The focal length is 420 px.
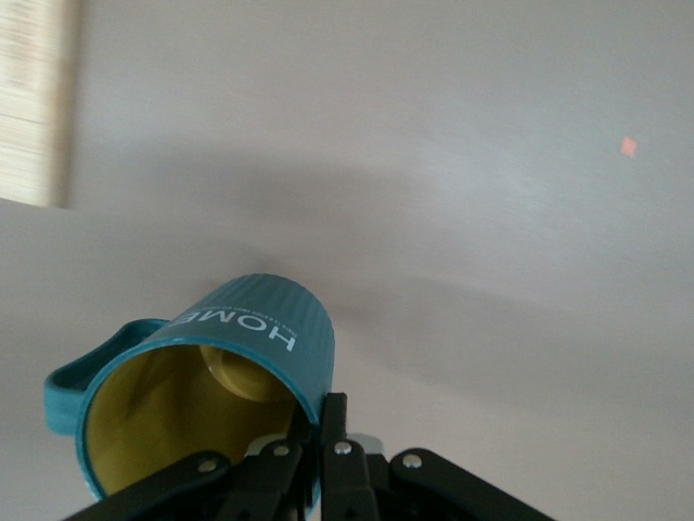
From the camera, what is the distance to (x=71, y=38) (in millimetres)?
309

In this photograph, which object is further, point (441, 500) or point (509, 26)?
point (509, 26)

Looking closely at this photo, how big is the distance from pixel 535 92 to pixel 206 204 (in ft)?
0.832

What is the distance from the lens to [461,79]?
0.958ft

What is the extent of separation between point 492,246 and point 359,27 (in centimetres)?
18.3

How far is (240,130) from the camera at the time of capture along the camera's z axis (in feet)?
1.026

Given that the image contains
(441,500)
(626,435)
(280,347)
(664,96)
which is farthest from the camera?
(626,435)

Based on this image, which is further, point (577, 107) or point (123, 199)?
point (123, 199)

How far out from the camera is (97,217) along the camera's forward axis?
1.106ft

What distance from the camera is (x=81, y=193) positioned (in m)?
0.334

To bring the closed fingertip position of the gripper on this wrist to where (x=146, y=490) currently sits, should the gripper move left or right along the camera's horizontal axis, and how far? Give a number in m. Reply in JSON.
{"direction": "left", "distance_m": 0.038}

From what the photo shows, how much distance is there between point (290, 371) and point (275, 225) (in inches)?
7.88

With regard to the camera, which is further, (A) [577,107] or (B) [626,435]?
(B) [626,435]

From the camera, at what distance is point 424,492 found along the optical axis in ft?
0.326

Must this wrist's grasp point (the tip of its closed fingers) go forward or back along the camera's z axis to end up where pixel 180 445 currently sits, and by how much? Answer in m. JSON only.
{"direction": "forward", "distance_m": 0.021}

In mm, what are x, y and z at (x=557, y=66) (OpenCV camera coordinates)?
(142, -134, 285)

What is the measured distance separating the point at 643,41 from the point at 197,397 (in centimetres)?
35.3

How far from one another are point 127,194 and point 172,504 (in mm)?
292

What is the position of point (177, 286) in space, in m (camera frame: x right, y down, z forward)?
(-0.141, 0.019, 0.342)

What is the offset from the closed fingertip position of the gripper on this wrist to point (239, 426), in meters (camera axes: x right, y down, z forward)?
(-0.046, 0.024, 0.050)

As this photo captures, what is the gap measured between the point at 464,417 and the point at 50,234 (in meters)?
0.372

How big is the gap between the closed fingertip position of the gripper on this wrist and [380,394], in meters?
0.190

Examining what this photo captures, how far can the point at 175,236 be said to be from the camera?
0.334 metres

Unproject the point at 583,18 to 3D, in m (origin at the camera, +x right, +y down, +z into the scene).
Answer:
(0.156, -0.162, 0.278)

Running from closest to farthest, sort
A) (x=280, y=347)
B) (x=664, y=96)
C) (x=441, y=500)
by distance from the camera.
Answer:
(x=441, y=500)
(x=280, y=347)
(x=664, y=96)

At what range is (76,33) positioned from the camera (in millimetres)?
310

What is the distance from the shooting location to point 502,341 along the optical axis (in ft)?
1.068
